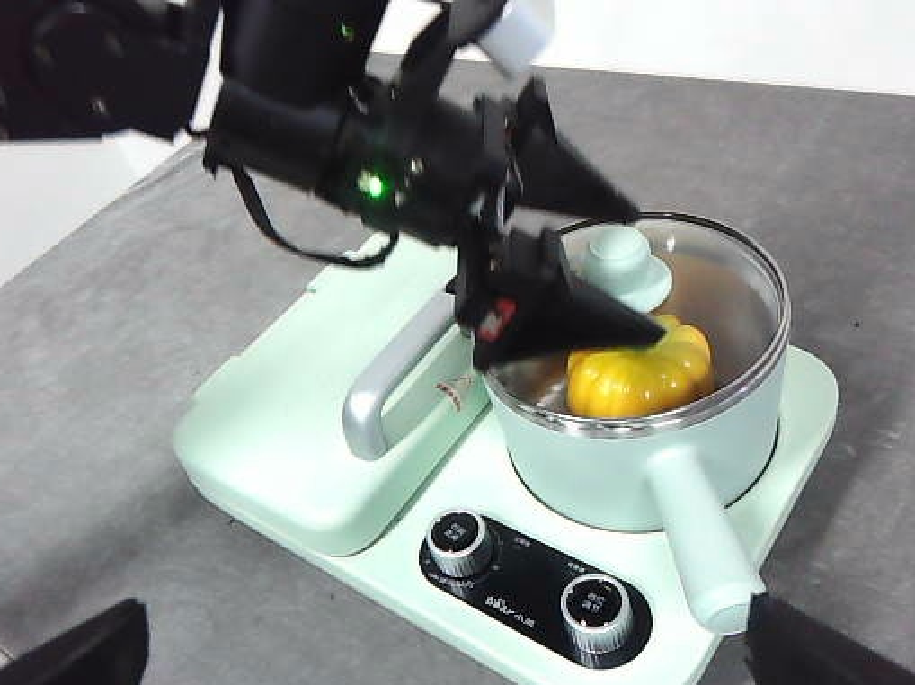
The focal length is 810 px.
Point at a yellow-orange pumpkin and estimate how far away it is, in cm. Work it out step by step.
Pixel: (639, 376)
Endpoints: (567, 405), (709, 344)
Apparent size = sqrt((709 - 567)^2 + (405 - 344)^2) = 155 px
Physical size: about 8.3 cm
Distance from the camera = focal length * physical size / apparent size = 810 * 8.3 / 155 = 43.4 cm
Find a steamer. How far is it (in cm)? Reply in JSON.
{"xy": [630, 471], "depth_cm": 39.3}
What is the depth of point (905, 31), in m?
0.680
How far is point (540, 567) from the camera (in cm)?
43.0
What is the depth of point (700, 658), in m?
0.382
